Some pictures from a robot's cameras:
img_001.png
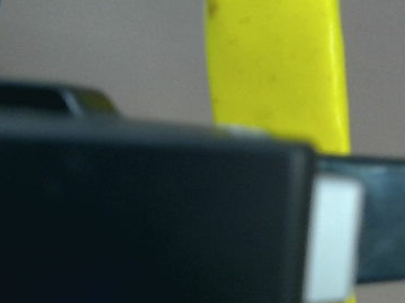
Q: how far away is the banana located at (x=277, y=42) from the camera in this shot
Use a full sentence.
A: Measured from the camera, the banana located at (x=277, y=42) is 0.123 m away.
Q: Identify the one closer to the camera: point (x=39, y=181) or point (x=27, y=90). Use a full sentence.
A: Point (x=39, y=181) and point (x=27, y=90) differ in depth, and the closer of them is point (x=39, y=181).
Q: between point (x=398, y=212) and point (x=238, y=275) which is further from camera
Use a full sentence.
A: Of point (x=398, y=212) and point (x=238, y=275), the one farther from the camera is point (x=398, y=212).
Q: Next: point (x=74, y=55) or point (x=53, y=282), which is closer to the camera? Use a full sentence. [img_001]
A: Point (x=74, y=55) and point (x=53, y=282) differ in depth, and the closer of them is point (x=53, y=282).
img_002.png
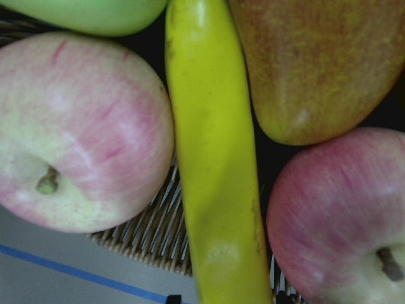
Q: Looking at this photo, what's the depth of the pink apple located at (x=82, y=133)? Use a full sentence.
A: The depth at the pink apple located at (x=82, y=133) is 0.095 m.
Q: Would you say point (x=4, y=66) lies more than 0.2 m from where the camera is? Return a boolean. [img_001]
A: true
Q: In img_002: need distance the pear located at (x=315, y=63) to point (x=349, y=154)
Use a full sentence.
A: Measured in 3D, the distance from the pear located at (x=315, y=63) to point (x=349, y=154) is 0.036 m.
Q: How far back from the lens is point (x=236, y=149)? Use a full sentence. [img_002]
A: The z-distance from the camera to point (x=236, y=149) is 0.121 m.
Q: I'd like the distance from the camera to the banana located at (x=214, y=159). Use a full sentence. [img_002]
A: The distance from the camera to the banana located at (x=214, y=159) is 0.120 m.
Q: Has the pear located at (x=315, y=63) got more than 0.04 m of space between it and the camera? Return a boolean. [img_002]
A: true
